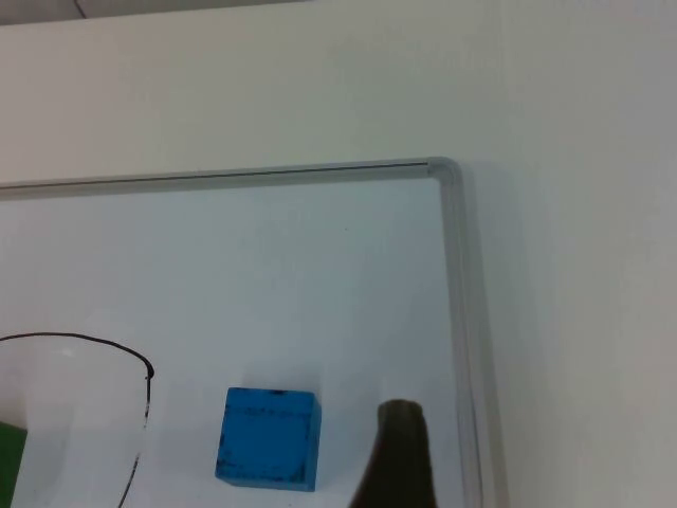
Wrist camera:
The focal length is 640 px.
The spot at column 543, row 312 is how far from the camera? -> 0.428 m.
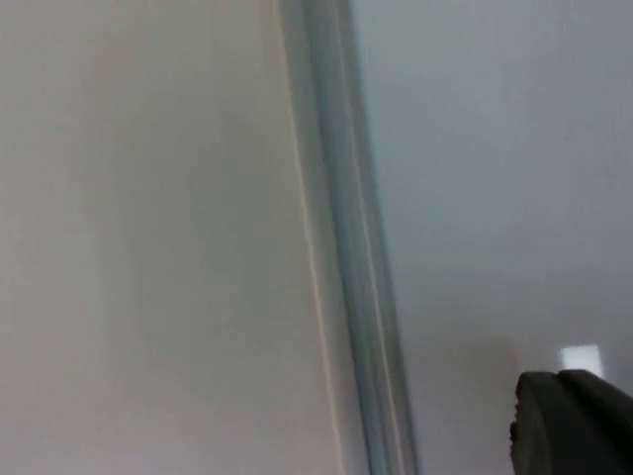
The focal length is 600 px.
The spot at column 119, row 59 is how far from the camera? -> 0.153 m.
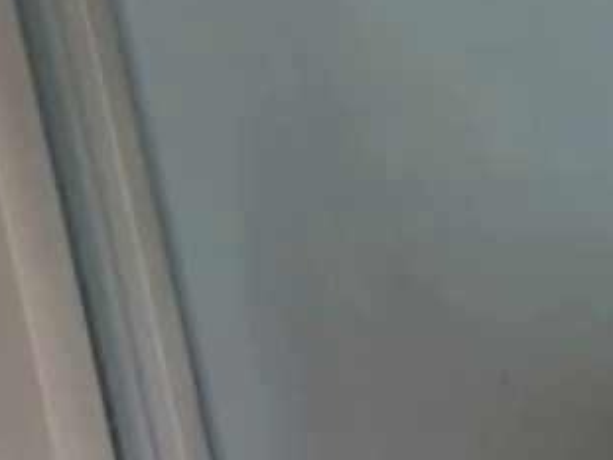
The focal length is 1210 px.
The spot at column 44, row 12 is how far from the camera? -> 0.148 m.
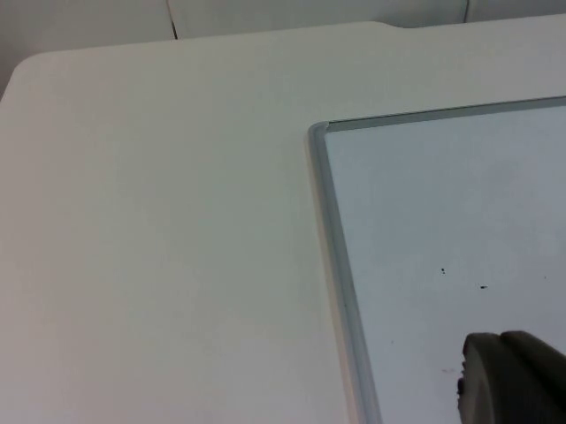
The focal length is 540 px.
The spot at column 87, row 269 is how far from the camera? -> 0.483 m.
